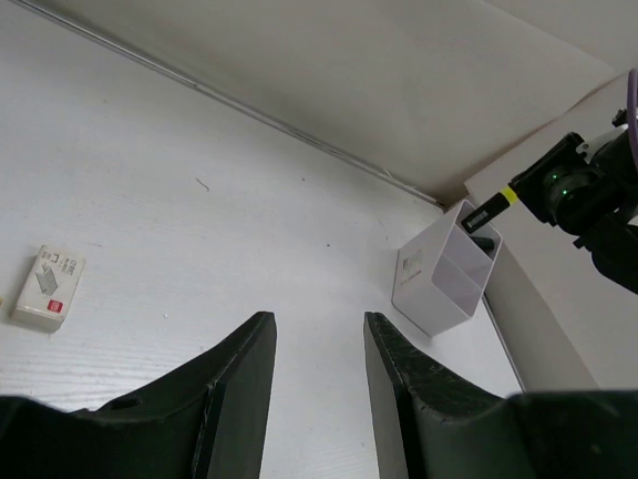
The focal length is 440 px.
> Could you tell me how long the small white boxed eraser is in the real world in cm?
5.8
